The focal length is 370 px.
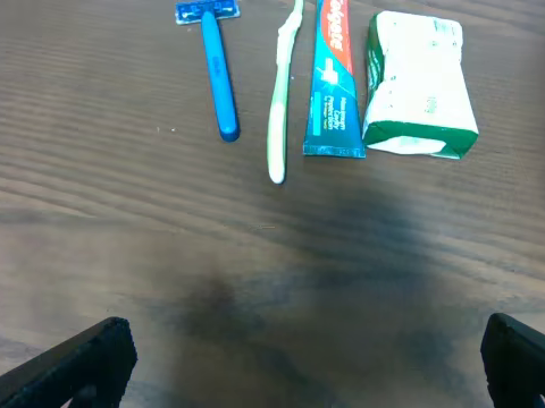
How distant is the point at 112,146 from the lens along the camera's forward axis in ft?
0.705

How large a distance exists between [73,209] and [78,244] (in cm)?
2.1

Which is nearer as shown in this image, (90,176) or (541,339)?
(541,339)

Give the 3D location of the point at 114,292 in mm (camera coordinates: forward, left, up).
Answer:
(178, 74, -42)

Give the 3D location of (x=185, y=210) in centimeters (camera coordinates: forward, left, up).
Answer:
(19.5, 4.5, -0.3)

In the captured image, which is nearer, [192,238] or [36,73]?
[192,238]

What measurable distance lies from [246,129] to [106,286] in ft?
0.363

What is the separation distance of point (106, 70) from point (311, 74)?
131mm

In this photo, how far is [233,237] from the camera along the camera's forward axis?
18.8 centimetres

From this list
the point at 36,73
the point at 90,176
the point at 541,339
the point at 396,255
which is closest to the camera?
the point at 541,339

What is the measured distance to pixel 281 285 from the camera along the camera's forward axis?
176 millimetres

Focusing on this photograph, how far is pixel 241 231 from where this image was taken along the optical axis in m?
0.189

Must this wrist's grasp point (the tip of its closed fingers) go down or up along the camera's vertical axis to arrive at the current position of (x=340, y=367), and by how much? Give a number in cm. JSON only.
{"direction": "down", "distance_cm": 3.8}

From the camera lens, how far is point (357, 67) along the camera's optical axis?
235 millimetres

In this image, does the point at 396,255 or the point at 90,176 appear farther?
the point at 90,176

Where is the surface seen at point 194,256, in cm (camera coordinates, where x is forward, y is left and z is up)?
(18.4, 3.8, -2.6)

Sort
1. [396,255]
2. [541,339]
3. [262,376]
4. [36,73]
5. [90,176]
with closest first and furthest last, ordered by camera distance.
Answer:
[541,339] < [262,376] < [396,255] < [90,176] < [36,73]

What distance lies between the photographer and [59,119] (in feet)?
0.739

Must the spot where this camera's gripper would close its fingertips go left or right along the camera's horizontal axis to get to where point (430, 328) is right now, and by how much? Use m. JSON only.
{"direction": "right", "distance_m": 0.067}

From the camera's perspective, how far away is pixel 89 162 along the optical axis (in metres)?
0.211

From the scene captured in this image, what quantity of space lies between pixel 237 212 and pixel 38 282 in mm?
100

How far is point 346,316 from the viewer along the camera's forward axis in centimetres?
16.8

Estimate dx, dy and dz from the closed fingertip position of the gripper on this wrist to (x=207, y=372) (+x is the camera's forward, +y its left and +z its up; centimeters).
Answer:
(6.6, 3.4, -3.9)

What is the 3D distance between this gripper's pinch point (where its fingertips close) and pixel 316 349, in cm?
7.5

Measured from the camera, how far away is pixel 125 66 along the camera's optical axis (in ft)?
0.795

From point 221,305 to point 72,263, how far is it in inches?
3.04

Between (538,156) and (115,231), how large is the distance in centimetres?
23.6
